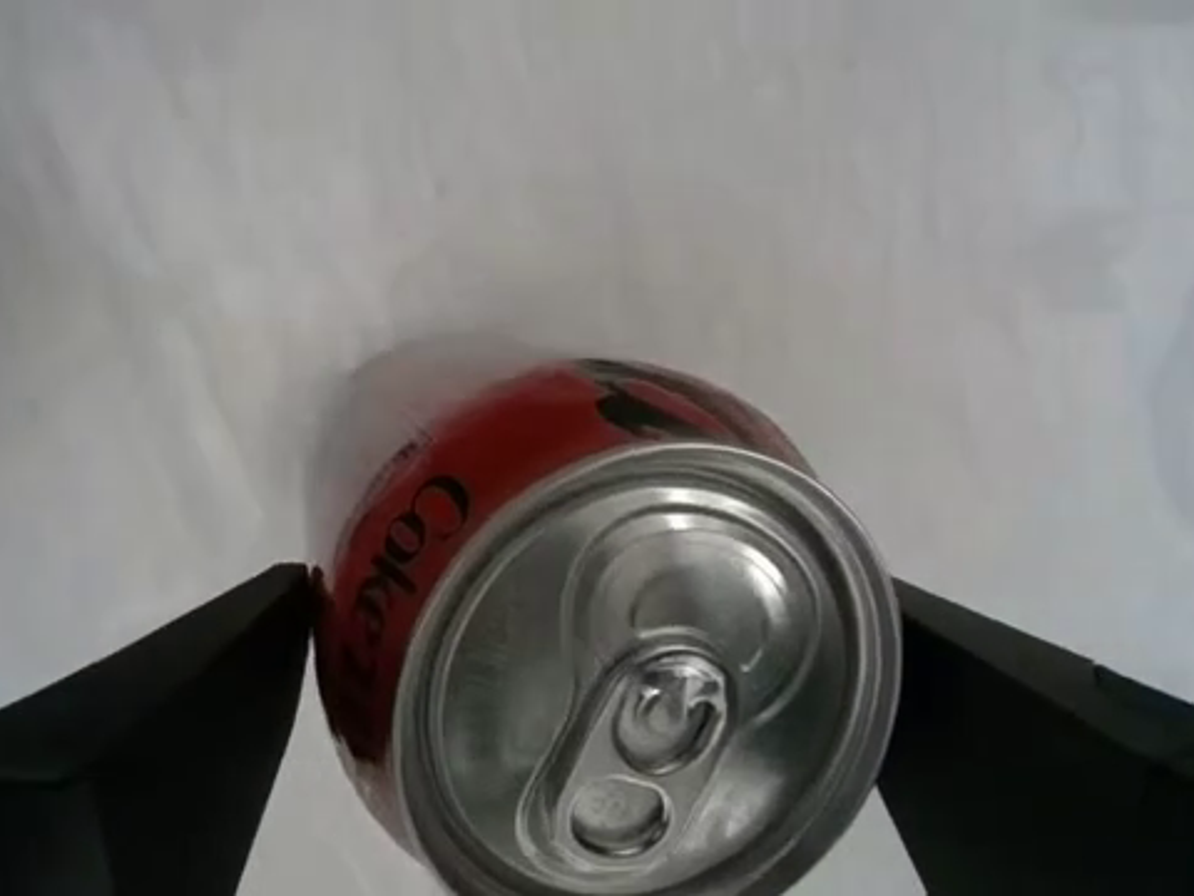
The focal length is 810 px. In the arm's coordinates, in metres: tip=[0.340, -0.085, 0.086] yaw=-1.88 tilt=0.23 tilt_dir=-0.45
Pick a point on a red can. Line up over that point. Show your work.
Red can: at (565, 411)
Spot straight below the gripper: (557, 597)
Gap right in the image ≈ -0.002 m
Gap up in the image ≈ 0.027 m
Image right, in the arm's axes = (cos(yaw), sin(yaw)) = (cos(-1.88), sin(-1.88)) = (-0.304, -0.953)
Image up, in the arm's axes = (-sin(yaw), cos(yaw)) = (0.953, -0.304)
Move = gap right × image right + gap up × image up = -0.002 × (-0.304, -0.953) + 0.027 × (0.953, -0.304) = (0.026, -0.006) m
Goal = tip + move = (0.340, -0.085) + (0.026, -0.006) = (0.366, -0.091) m
Length of the move = √(0.026² + (-0.006)²) = 0.027 m
Already lined up (within 0.02 m)? 0.027 ≥ 0.02, so no
